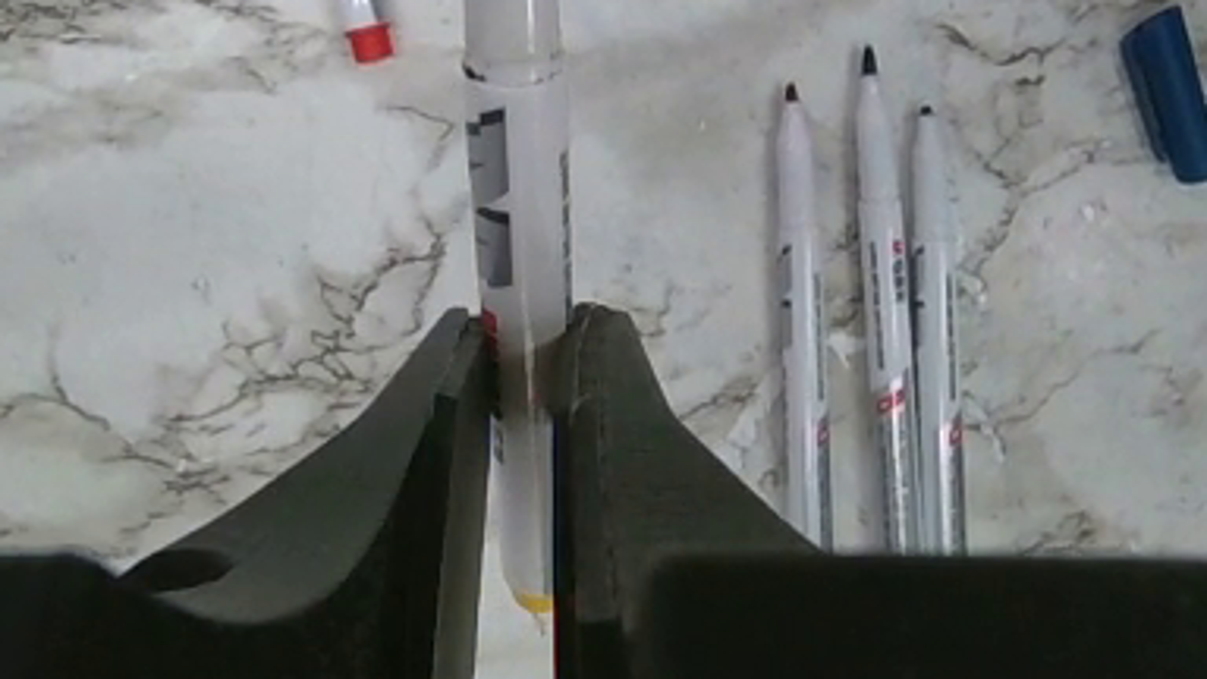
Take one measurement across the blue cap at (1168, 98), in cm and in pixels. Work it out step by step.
Real size ≈ 4.1 cm
Edge pixels: (1147, 19), (1191, 183)
Apparent size = √((1191 - 1147)² + (183 - 19)²) = 170 px
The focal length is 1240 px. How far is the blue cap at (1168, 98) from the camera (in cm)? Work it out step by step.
Depth = focal length × real size / apparent size = 1240 × 4.1 / 170 = 29.9 cm
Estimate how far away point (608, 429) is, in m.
0.103
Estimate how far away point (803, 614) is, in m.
0.033
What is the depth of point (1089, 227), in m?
0.300
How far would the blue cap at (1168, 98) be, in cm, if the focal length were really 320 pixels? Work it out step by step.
Depth = focal length × real size / apparent size = 320 × 4.1 / 170 = 7.7 cm
